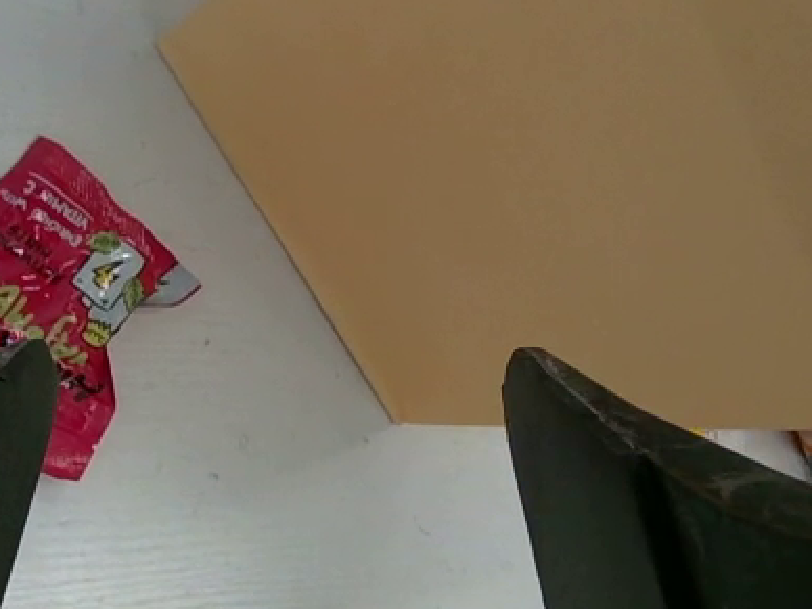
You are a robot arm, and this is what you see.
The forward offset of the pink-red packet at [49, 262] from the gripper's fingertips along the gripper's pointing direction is 0.113 metres.
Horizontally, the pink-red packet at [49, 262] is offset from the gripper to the left.
